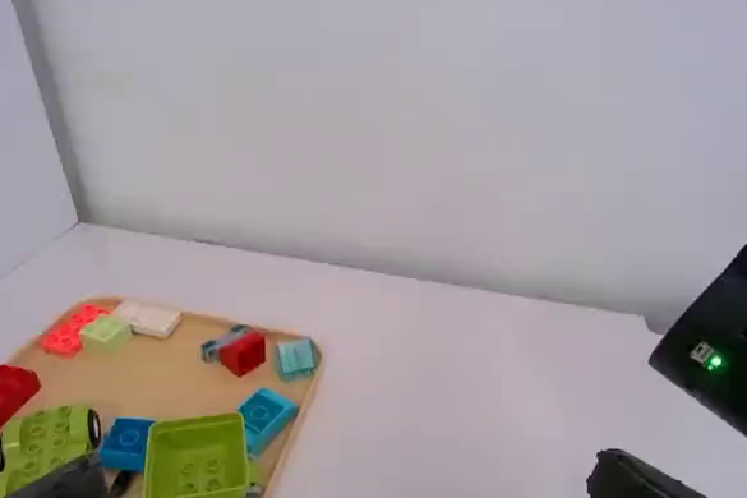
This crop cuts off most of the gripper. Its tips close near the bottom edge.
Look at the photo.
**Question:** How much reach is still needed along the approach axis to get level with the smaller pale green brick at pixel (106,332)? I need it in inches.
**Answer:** 12.9

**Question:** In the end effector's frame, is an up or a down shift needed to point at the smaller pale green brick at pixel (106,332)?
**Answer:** down

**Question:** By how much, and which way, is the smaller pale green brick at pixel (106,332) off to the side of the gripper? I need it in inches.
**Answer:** left 8.9

